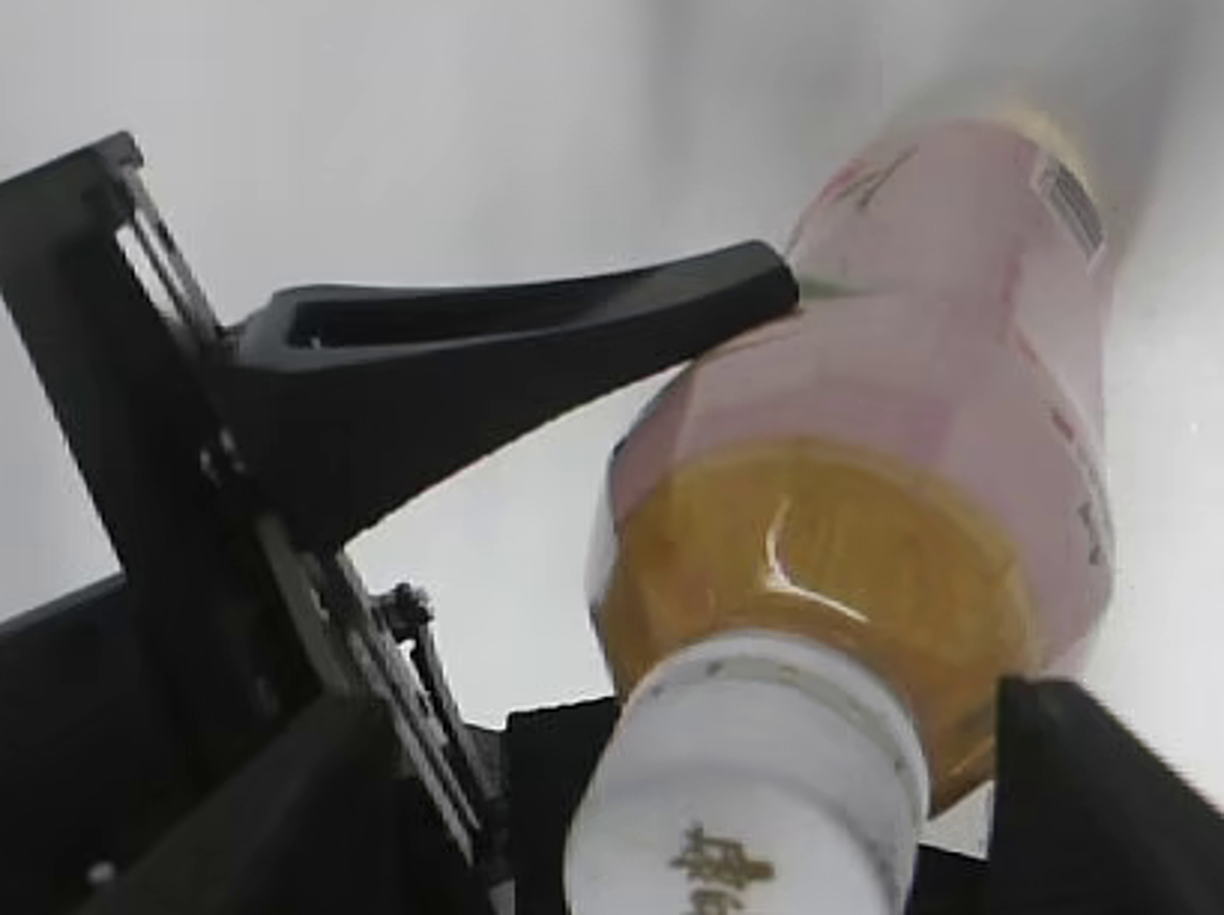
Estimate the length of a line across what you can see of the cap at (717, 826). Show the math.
Actual size: about 3.0 cm
Edges: (587, 795), (910, 873)
Size in the image = sqrt((910 - 587)^2 + (873 - 795)^2) = 332 px
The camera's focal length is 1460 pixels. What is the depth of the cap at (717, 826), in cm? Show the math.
Distance = focal length * actual size / size in the image = 1460 * 3.0 / 332 = 13.2 cm
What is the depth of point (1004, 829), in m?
0.114
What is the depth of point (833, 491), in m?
0.163
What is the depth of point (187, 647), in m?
0.178
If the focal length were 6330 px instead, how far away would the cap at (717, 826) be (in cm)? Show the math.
Distance = focal length * actual size / size in the image = 6330 * 3.0 / 332 = 57.2 cm
